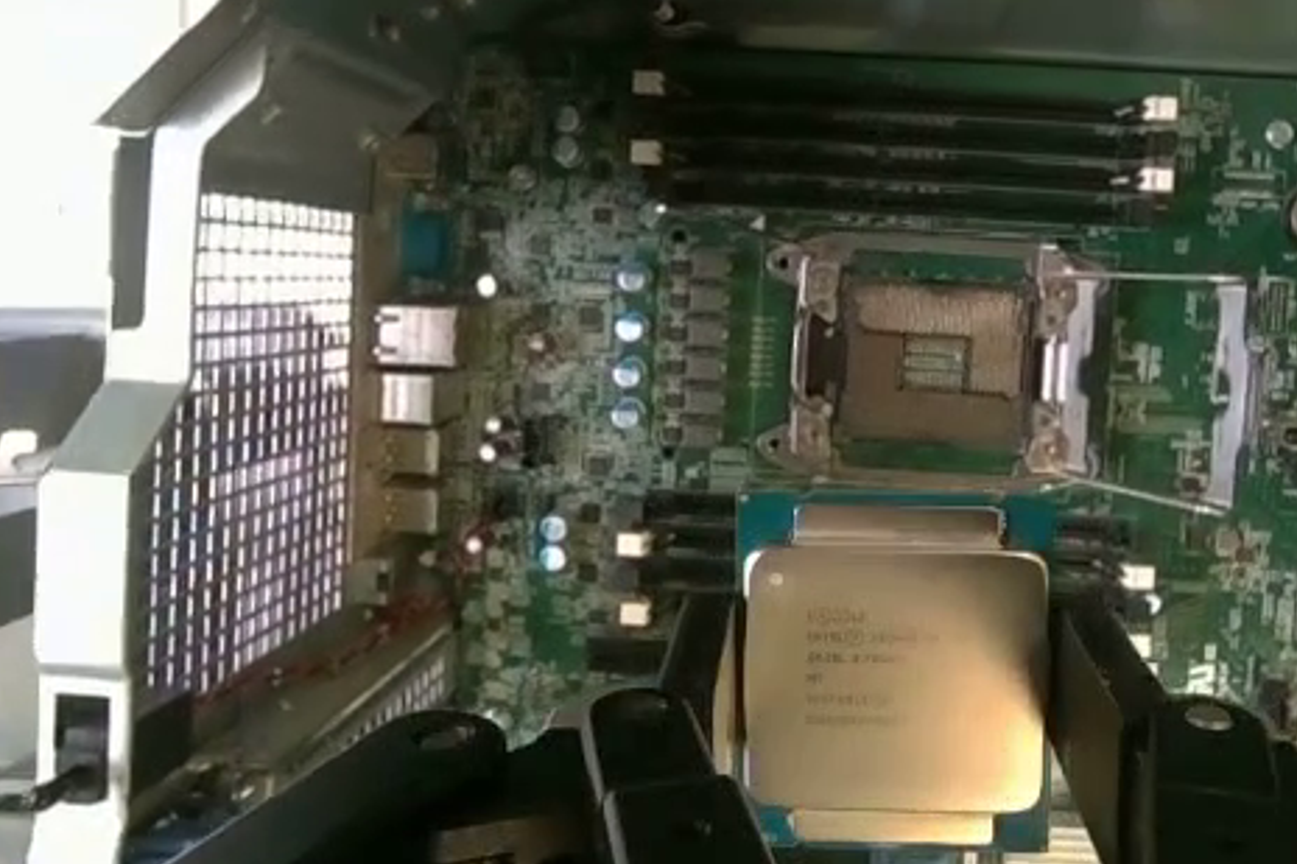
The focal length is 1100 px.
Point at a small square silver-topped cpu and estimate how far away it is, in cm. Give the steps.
Pixel: (895, 666)
Endpoints: (891, 809), (898, 549)
Apparent span = √((898 − 891)² + (809 − 549)²) = 260 px
Real span ≈ 3.2 cm
Distance from the camera = focal length × real span ÷ apparent span = 1100 × 3.2 ÷ 260 = 13.5 cm
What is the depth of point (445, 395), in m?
0.325
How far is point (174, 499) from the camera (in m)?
0.210
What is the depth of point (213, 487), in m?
0.226
